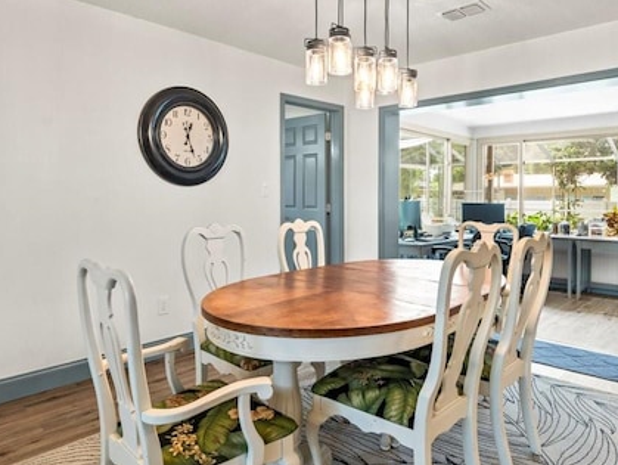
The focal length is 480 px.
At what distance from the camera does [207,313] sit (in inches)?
70.6

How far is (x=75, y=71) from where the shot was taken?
3.01 metres

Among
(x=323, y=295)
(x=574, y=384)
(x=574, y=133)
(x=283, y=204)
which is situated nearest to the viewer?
(x=323, y=295)

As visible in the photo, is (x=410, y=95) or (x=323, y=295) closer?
(x=323, y=295)

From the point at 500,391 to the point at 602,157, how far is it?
17.9 feet

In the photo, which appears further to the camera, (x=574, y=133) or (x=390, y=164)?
(x=574, y=133)

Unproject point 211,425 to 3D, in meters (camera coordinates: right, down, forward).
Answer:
(-0.29, 0.57, 1.48)

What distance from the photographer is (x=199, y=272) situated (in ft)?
11.7

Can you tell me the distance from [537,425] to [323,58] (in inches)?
83.1

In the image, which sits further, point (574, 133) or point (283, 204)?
point (574, 133)

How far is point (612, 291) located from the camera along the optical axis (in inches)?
224

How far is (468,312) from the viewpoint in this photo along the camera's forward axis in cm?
163

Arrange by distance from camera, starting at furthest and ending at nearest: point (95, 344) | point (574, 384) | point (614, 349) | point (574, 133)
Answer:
point (574, 133)
point (614, 349)
point (574, 384)
point (95, 344)

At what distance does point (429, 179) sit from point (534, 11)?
13.0 feet

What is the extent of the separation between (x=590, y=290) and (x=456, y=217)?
82.8 inches

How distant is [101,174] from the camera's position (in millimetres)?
3184

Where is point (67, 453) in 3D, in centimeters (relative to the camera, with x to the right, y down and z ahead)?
(-110, 100, 230)

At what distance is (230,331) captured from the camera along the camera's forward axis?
1.65 m

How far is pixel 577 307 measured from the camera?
5088mm

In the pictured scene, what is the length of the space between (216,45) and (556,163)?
5126mm

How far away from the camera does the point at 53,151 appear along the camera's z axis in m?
2.96

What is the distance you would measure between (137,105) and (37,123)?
657 millimetres

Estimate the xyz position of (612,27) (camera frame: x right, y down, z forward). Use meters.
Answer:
(2.14, -1.44, 3.19)
